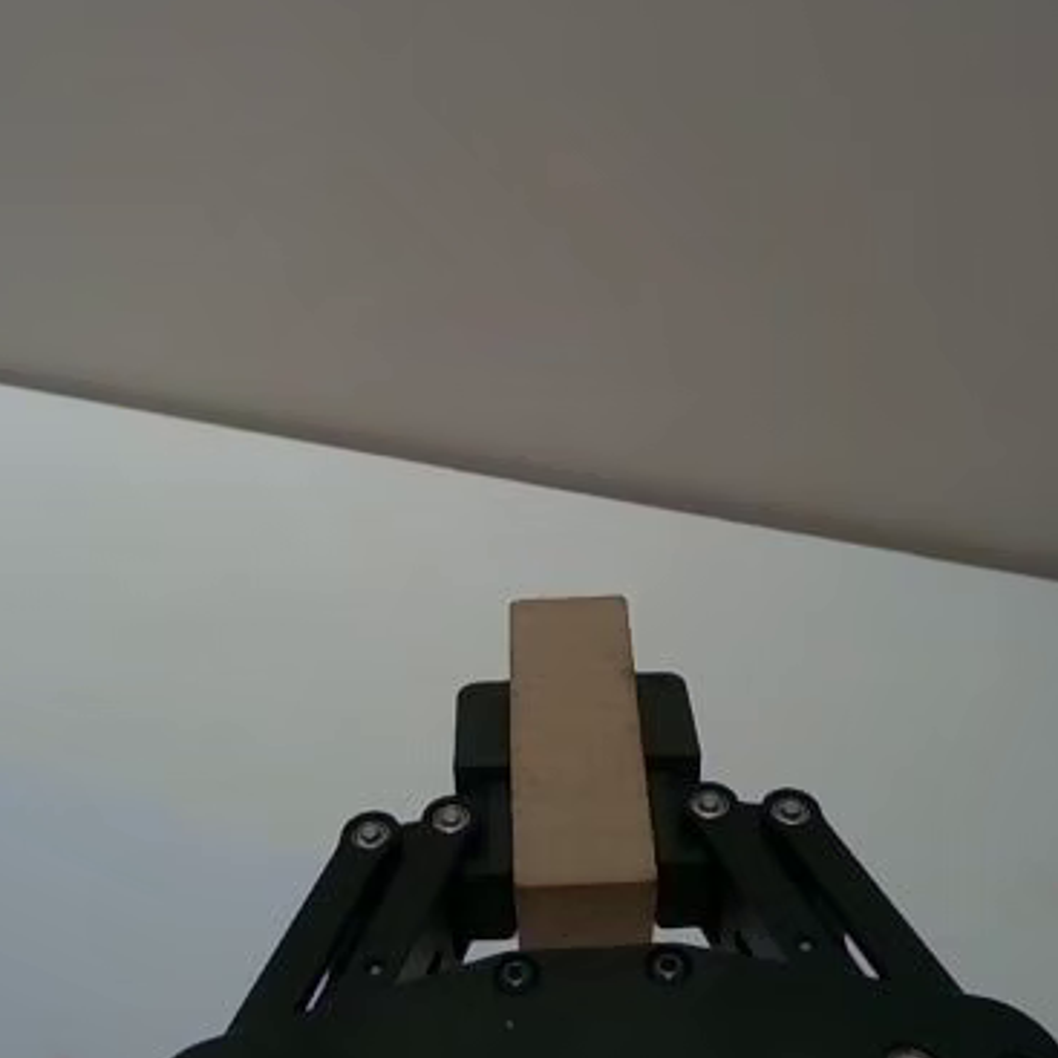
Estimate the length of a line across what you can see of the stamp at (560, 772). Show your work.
Real size ≈ 1.7 cm
Edge pixels: (510, 774), (642, 769)
Size in the image = √((642 - 510)² + (774 - 769)²) = 132 px
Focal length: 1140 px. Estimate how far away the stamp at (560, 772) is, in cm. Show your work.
Distance = focal length · real size / size in the image = 1140 · 1.7 / 132 = 14.7 cm
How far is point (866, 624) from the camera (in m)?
0.37
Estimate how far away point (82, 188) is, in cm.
42.4
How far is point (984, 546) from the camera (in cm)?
40.1
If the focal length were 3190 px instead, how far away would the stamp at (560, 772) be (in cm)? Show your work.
Distance = focal length · real size / size in the image = 3190 · 1.7 / 132 = 41.1 cm
